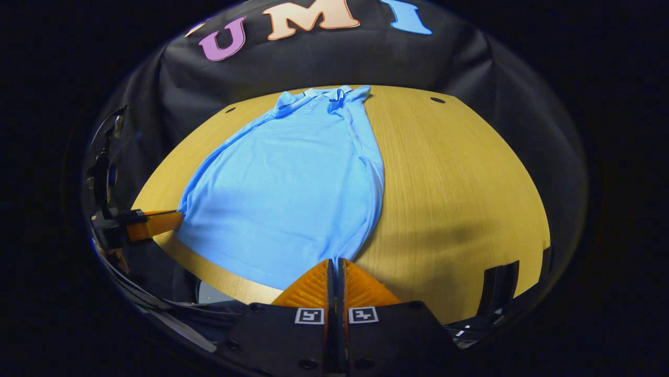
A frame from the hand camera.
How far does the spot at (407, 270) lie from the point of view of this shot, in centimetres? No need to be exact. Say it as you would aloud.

Fourteen centimetres

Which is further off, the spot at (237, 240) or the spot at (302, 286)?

The spot at (237, 240)

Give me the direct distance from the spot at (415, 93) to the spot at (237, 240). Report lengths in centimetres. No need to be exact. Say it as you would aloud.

Seventy centimetres

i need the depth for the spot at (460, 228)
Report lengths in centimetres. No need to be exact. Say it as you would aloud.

Fifteen centimetres

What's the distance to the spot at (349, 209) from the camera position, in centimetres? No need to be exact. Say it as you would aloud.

Nineteen centimetres

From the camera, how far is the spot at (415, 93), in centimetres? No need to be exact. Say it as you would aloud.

Forty-six centimetres

